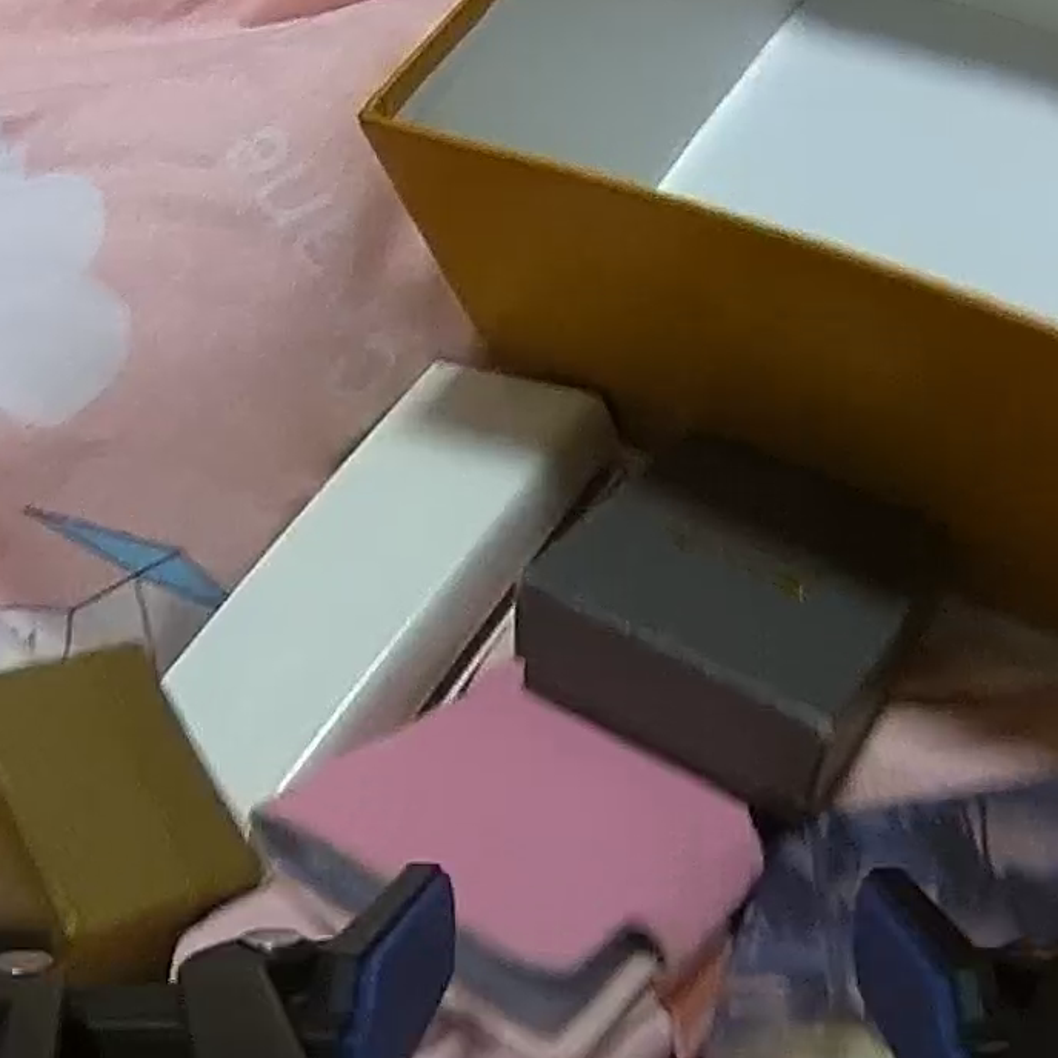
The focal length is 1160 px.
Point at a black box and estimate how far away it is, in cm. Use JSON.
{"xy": [732, 605], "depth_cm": 24.6}
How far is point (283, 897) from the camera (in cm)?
21.3
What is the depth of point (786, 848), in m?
0.25
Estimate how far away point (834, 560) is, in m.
0.26
